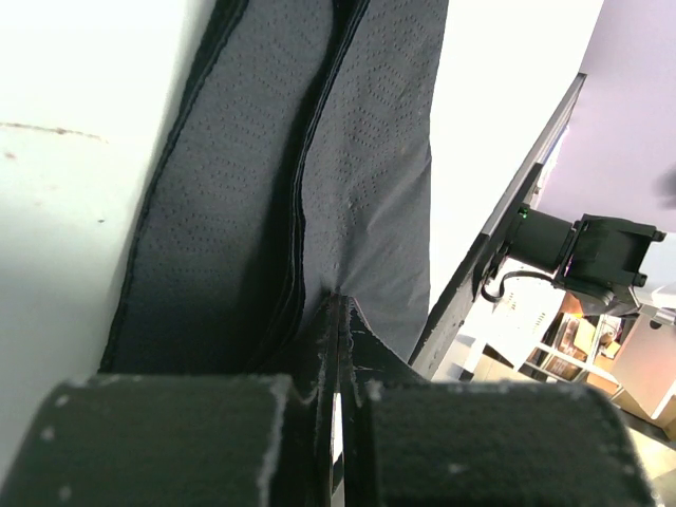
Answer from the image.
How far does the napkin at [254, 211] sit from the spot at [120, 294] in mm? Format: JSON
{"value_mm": 35}
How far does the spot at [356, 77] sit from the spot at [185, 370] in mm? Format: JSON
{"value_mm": 88}
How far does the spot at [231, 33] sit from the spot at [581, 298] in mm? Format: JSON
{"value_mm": 465}
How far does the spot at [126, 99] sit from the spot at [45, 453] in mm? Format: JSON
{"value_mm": 50}
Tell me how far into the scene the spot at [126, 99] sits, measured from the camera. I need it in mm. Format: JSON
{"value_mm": 62}
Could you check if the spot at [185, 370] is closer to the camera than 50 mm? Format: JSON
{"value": false}
